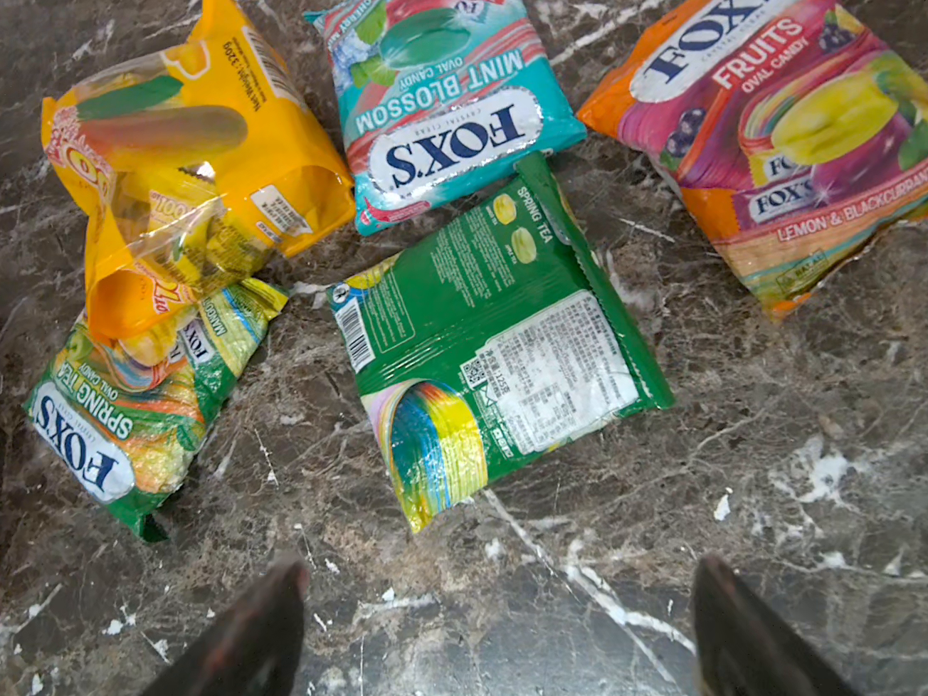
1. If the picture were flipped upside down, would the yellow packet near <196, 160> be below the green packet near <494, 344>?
yes
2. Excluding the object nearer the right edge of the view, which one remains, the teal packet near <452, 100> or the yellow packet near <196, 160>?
the yellow packet
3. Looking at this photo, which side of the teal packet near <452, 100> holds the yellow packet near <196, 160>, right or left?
left
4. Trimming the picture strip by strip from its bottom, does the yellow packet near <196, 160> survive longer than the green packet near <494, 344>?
yes
